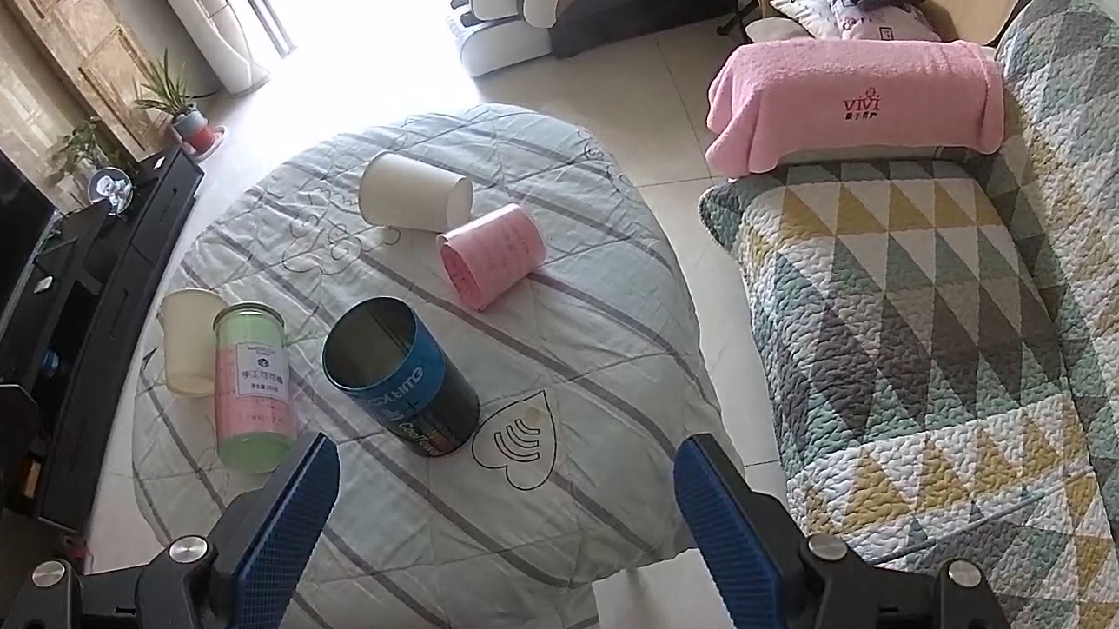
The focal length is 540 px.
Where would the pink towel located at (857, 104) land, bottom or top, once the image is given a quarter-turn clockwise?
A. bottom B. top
A. bottom
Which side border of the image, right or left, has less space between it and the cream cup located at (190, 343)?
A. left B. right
A. left
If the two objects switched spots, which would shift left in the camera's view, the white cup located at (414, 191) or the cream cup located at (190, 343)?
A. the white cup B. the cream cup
A. the white cup
